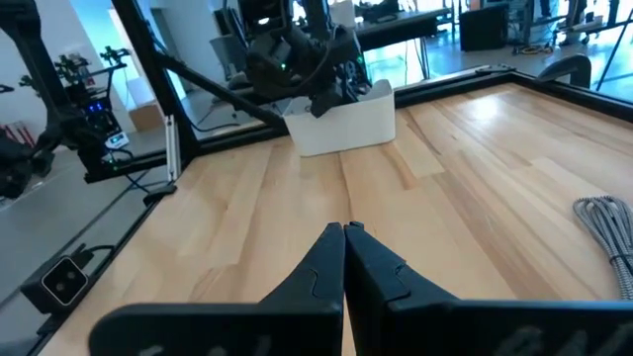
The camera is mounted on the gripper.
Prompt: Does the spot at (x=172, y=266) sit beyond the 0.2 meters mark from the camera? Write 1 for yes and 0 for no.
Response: 1

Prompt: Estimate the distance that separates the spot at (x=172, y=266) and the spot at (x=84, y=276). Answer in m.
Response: Somewhere around 0.106 meters.

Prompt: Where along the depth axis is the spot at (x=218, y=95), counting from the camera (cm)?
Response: I'd say 69.3 centimeters.

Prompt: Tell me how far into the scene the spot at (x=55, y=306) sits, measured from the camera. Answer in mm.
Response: Close to 348 millimeters.

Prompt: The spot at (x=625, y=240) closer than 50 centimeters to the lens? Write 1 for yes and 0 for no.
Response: 1

